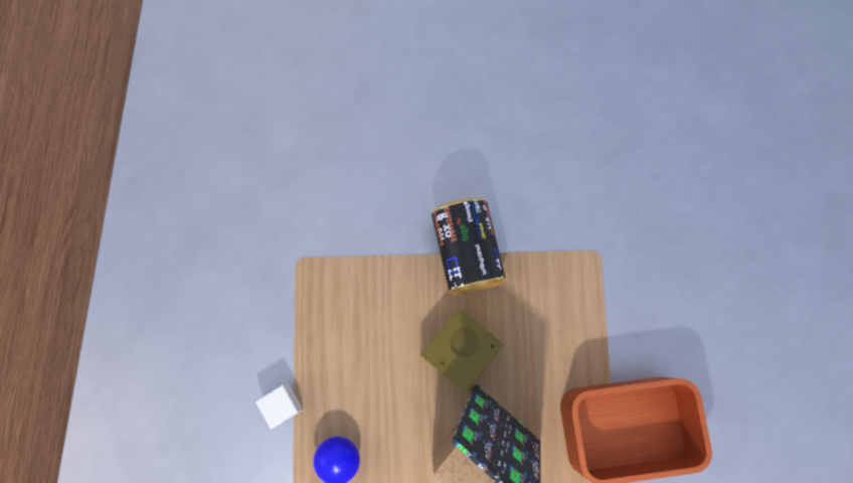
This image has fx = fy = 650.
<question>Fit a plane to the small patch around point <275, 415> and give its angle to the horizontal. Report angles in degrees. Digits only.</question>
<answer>0</answer>
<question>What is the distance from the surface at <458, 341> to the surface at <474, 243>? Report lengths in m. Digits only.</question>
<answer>0.124</answer>
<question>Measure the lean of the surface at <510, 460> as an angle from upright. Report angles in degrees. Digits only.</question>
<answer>16</answer>
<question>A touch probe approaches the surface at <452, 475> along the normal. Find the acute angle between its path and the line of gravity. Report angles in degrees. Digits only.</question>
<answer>0</answer>
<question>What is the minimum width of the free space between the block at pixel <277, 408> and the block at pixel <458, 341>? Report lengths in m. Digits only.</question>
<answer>0.165</answer>
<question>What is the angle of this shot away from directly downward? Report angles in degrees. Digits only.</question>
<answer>10</answer>
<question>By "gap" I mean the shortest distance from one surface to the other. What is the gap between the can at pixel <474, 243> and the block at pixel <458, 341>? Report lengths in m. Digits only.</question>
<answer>0.018</answer>
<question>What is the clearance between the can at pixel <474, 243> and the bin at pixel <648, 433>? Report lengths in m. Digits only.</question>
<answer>0.160</answer>
